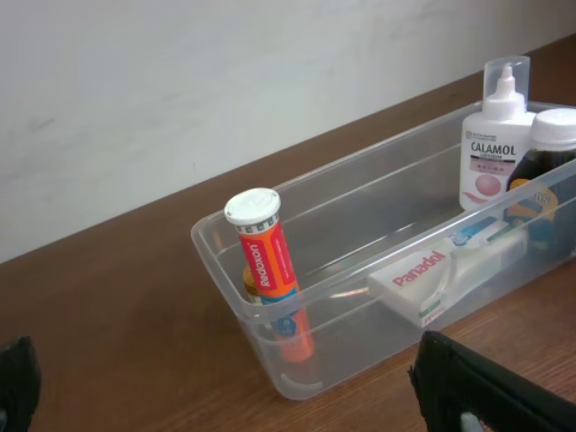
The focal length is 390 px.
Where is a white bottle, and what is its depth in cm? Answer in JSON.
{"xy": [497, 127], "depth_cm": 32.4}
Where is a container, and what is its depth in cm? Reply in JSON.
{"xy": [369, 209], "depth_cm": 36.3}
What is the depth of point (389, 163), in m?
0.353
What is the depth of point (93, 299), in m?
0.440
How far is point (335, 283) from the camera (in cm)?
21.7
